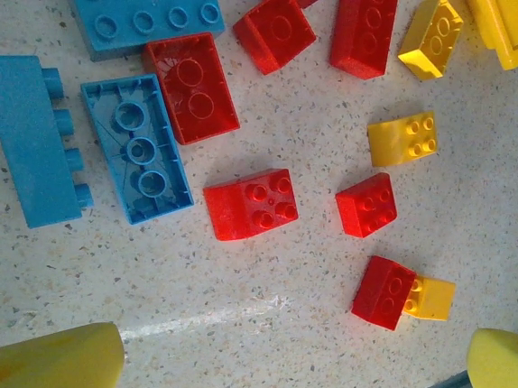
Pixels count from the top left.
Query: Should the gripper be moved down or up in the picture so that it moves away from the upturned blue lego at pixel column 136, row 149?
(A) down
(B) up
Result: (A) down
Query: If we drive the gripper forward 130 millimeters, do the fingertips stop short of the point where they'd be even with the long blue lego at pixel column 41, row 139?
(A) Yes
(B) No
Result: (B) No
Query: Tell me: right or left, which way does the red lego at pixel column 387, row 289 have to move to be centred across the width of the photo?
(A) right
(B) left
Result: (B) left
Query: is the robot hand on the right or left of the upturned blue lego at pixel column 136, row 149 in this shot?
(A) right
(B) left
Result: (A) right
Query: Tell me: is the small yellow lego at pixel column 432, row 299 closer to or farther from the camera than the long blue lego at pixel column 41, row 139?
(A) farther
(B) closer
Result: (A) farther
